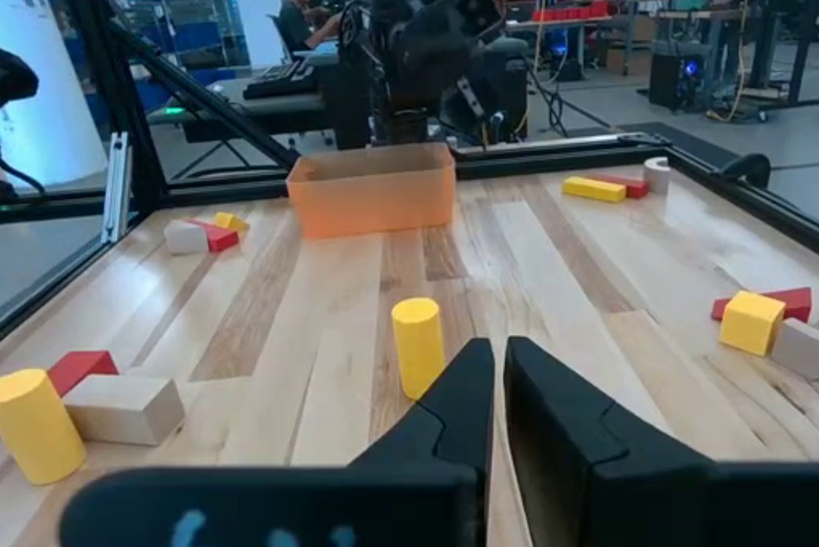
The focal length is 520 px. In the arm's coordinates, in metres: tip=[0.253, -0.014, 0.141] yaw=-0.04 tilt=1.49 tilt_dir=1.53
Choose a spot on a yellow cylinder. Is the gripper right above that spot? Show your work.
Yellow cylinder: pixel (20, 398)
Spot straight below the gripper: below the image
Error right in the image ~ -0.242 m
Error up in the image ~ 0.124 m
Image right, in the arm's axes = (cos(yaw), sin(yaw)) = (cos(-0.04), sin(-0.04)) = (0.999, -0.040)
Image up, in the arm's axes = (-sin(yaw), cos(yaw)) = (0.040, 0.999)
Move = error right * image right + error up * image up = -0.242 * (0.999, -0.040) + 0.124 * (0.040, 0.999) = (-0.237, 0.134) m
Target = tip + move = (0.253, -0.014) + (-0.237, 0.134) = (0.016, 0.120) m
Distance to move = sqrt((-0.237)**2 + 0.134**2) = 0.272 m
Lined up (within 0.02 m)? 0.272 >= 0.02, so no
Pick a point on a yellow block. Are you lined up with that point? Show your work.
Yellow block: pixel (415, 313)
Spot straight below the gripper: below the image
Error right in the image ~ -0.036 m
Error up in the image ~ 0.185 m
Image right, in the arm's axes = (cos(yaw), sin(yaw)) = (cos(-0.04), sin(-0.04)) = (0.999, -0.040)
Image up, in the arm's axes = (-sin(yaw), cos(yaw)) = (0.040, 0.999)
Move = error right * image right + error up * image up = -0.036 * (0.999, -0.040) + 0.185 * (0.040, 0.999) = (-0.029, 0.186) m
Target = tip + move = (0.253, -0.014) + (-0.029, 0.186) = (0.224, 0.172) m
Distance to move = sqrt((-0.029)**2 + 0.186**2) = 0.188 m
Lined up (within 0.02 m)? 0.188 >= 0.02, so no
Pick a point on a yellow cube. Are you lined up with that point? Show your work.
Yellow cube: pixel (754, 313)
Spot straight below the gripper: below the image
Error right in the image ~ 0.188 m
Error up in the image ~ 0.211 m
Image right, in the arm's axes = (cos(yaw), sin(yaw)) = (cos(-0.04), sin(-0.04)) = (0.999, -0.040)
Image up, in the arm's axes = (-sin(yaw), cos(yaw)) = (0.040, 0.999)
Move = error right * image right + error up * image up = 0.188 * (0.999, -0.040) + 0.211 * (0.040, 0.999) = (0.196, 0.203) m
Target = tip + move = (0.253, -0.014) + (0.196, 0.203) = (0.449, 0.189) m
Distance to move = sqrt(0.196**2 + 0.203**2) = 0.282 m
Lined up (within 0.02 m)? 0.282 >= 0.02, so no
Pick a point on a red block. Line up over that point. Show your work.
Red block: pixel (77, 364)
Spot straight below the gripper: below the image
Error right in the image ~ -0.266 m
Error up in the image ~ 0.193 m
Image right, in the arm's axes = (cos(yaw), sin(yaw)) = (cos(-0.04), sin(-0.04)) = (0.999, -0.040)
Image up, in the arm's axes = (-sin(yaw), cos(yaw)) = (0.040, 0.999)
Move = error right * image right + error up * image up = -0.266 * (0.999, -0.040) + 0.193 * (0.040, 0.999) = (-0.258, 0.203) m
Target = tip + move = (0.253, -0.014) + (-0.258, 0.203) = (-0.005, 0.189) m
Distance to move = sqrt((-0.258)**2 + 0.203**2) = 0.328 m
Lined up before the move (within 0.02 m)? 0.328 >= 0.02, so no
